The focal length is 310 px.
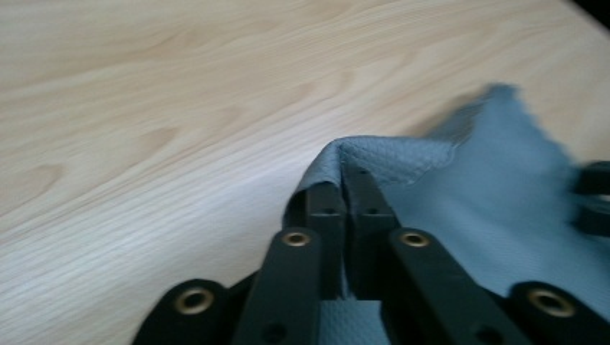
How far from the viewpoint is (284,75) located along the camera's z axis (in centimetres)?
19.4

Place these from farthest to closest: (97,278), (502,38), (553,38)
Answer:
1. (553,38)
2. (502,38)
3. (97,278)

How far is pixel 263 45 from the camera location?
0.20 meters

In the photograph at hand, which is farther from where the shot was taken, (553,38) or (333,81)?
(553,38)

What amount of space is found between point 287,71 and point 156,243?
0.412 feet

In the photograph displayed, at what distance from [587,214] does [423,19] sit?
0.619 ft

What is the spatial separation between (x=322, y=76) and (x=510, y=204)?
5.46 inches

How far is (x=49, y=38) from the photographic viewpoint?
0.540 ft

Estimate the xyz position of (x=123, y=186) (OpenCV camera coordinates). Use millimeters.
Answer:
(-80, 6, 137)

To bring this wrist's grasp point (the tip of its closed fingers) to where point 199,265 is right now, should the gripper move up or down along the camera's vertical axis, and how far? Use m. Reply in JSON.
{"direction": "down", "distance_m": 0.031}

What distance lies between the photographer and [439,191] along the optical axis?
6.96 inches

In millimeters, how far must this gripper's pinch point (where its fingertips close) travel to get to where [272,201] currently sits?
46

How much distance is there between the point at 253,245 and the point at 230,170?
0.128 ft

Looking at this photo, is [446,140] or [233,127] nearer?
[233,127]

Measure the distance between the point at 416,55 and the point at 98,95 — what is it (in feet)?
0.70

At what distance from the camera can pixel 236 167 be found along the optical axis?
0.15 m

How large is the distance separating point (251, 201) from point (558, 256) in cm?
17.6

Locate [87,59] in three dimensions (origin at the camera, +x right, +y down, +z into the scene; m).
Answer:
(-0.116, -0.060, 0.164)

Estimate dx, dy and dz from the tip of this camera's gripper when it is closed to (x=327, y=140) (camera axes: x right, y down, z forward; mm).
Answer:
(3, -26, 64)

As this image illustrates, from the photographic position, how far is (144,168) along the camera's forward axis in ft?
0.47

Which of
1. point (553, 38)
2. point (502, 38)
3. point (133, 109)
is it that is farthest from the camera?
point (553, 38)

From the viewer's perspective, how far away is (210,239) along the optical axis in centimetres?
13.6

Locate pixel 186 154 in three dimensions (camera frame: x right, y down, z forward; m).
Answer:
(-0.058, -0.009, 0.152)

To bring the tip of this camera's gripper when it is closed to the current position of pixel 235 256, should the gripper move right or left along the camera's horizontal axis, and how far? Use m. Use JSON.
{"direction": "left", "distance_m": 0.040}

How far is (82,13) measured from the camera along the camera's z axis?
178mm

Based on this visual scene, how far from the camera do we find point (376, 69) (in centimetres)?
21.8

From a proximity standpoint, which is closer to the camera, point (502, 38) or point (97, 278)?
point (97, 278)
